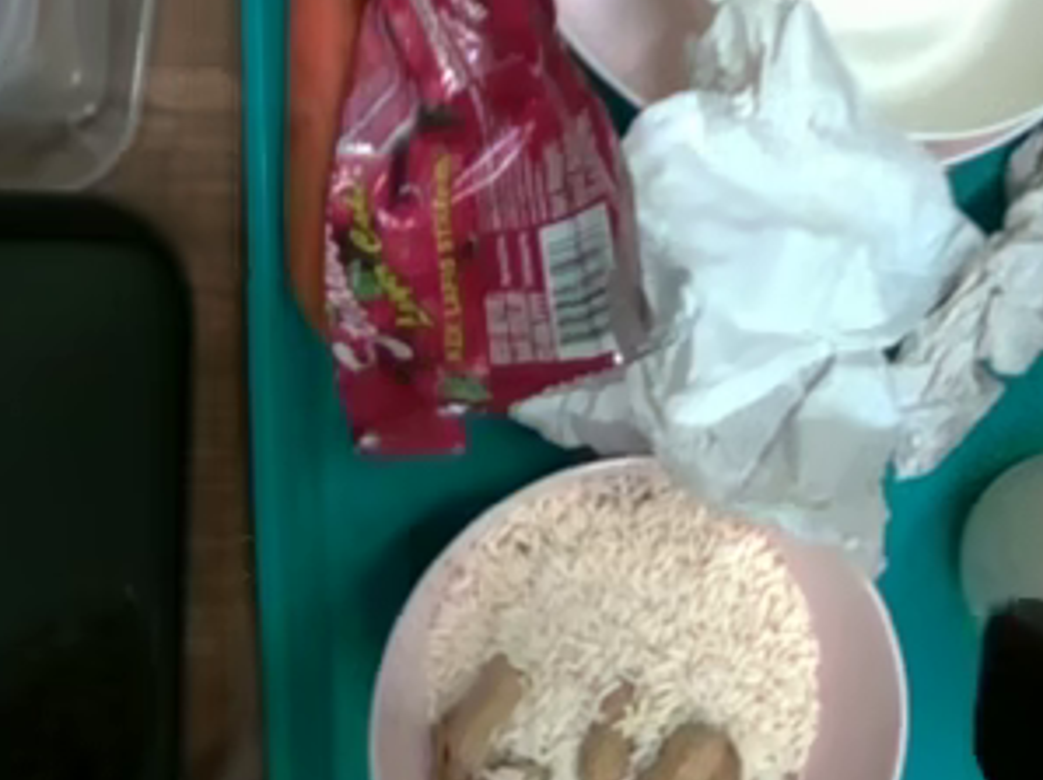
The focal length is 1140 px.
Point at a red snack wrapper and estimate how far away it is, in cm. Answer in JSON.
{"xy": [481, 278], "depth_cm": 25.0}
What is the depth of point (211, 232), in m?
0.284
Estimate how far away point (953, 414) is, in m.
0.277
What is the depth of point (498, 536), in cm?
27.8
